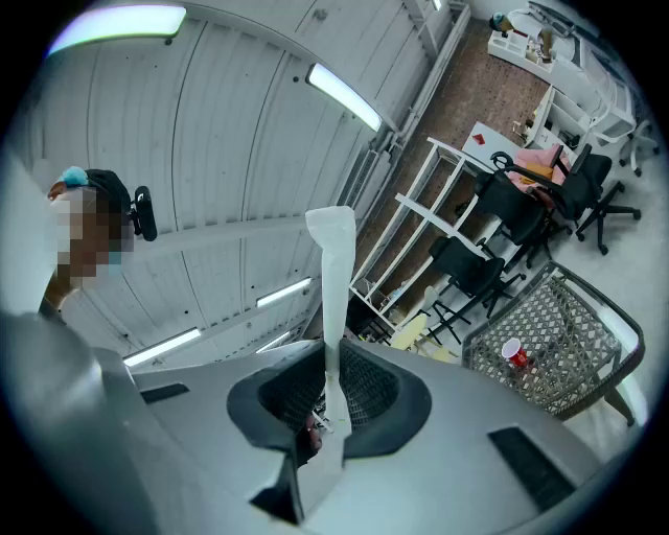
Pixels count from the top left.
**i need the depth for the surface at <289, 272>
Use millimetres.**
3108 millimetres from the camera.

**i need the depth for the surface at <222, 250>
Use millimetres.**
1718 millimetres from the camera.

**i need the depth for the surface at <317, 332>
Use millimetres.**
5633 millimetres from the camera.

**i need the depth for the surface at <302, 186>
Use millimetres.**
1988 millimetres from the camera.

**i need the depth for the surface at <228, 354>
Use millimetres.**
3464 millimetres from the camera.

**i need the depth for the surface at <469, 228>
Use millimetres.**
2082 millimetres from the camera.

